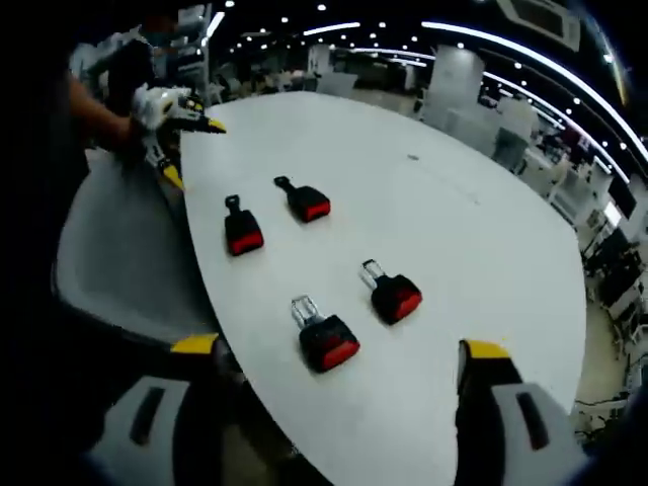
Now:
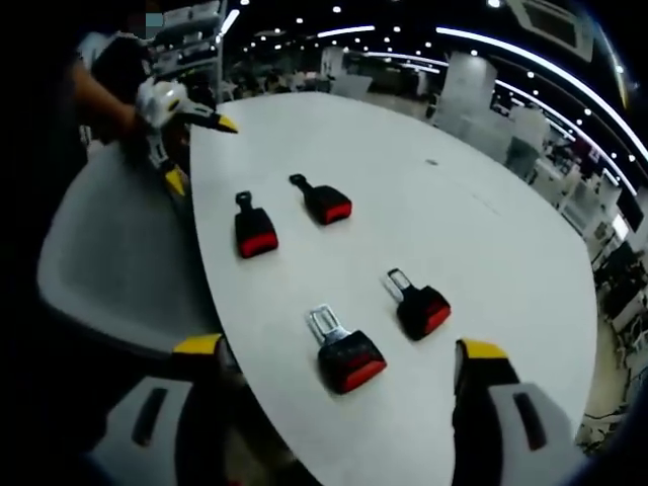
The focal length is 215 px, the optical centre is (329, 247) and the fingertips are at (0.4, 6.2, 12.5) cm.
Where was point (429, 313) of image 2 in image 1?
[401, 299]
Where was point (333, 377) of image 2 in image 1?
[312, 356]
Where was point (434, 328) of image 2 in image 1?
[407, 314]
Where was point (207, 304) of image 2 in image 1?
[202, 299]
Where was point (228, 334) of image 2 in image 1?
[222, 325]
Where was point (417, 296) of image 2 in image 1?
[389, 283]
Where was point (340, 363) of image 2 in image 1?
[318, 344]
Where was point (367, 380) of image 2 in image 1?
[343, 360]
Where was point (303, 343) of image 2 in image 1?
[287, 328]
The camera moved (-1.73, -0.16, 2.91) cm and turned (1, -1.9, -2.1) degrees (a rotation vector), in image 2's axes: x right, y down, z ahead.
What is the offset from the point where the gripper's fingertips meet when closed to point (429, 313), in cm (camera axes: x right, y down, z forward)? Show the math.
Match in image 1: (401, 299)
Lens distortion: too large to triangulate
Depth ≈ 19.3 cm
Right of the camera ≈ 10.1 cm
Down from the camera ≈ 6.7 cm
From the fingertips = (right, down, depth) - fingertips = (10.1, 6.7, 19.3) - (0.4, 6.2, 12.5) = (9.7, 0.5, 6.8) cm
Would the fingertips close on that exact spot? no
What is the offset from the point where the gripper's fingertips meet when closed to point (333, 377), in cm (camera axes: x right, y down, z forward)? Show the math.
Match in image 1: (312, 356)
Lens distortion: too large to triangulate
Depth ≈ 15.8 cm
Right of the camera ≈ 0.3 cm
Down from the camera ≈ 11.0 cm
From the fingertips = (right, down, depth) - fingertips = (0.3, 11.0, 15.8) - (0.4, 6.2, 12.5) = (-0.1, 4.8, 3.3) cm
Would the fingertips close on that exact spot? no
